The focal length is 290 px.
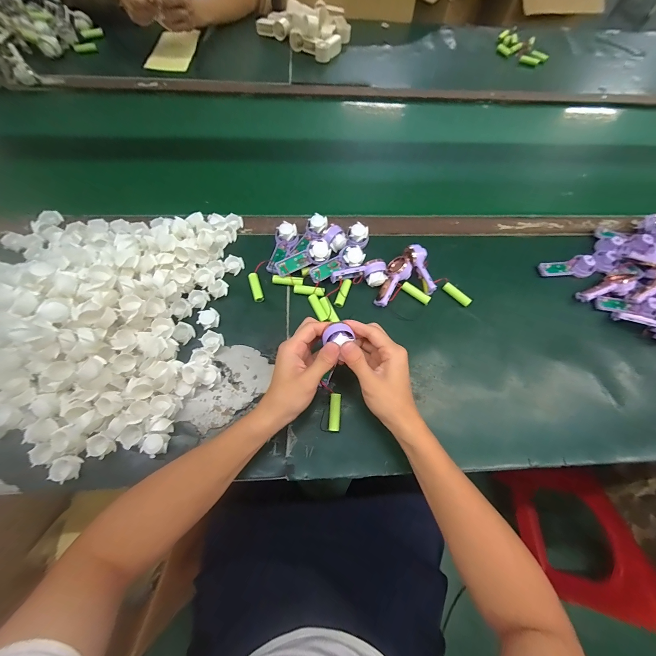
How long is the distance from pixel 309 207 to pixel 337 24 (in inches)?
18.74

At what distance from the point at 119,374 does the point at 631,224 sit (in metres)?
0.90

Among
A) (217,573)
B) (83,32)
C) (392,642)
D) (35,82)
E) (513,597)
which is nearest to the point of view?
(513,597)

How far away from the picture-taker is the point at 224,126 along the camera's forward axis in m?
0.94

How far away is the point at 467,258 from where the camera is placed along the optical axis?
53.9cm

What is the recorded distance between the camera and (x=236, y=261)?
487 millimetres

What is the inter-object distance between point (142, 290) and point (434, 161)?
811mm

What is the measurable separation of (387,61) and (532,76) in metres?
0.46

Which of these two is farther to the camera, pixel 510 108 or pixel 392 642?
pixel 510 108

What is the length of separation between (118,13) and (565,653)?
4.611ft

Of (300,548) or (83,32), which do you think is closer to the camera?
(300,548)

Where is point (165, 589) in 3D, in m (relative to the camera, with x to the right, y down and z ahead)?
(-0.320, 0.517, 0.578)

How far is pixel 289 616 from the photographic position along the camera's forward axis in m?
0.44

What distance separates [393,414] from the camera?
331 mm

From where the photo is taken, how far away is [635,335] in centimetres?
48.9

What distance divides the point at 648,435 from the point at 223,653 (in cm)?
67.7

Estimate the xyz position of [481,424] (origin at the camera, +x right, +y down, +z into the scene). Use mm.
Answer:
(220, 139, 421)

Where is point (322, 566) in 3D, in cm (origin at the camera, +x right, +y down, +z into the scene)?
(-0.9, 38.8, 47.6)

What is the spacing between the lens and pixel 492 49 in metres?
0.90

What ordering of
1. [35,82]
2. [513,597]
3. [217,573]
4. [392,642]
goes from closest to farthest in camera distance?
[513,597] < [392,642] < [217,573] < [35,82]

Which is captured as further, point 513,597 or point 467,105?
point 467,105

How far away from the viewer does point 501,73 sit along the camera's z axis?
0.93 metres

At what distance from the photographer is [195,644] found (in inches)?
16.80
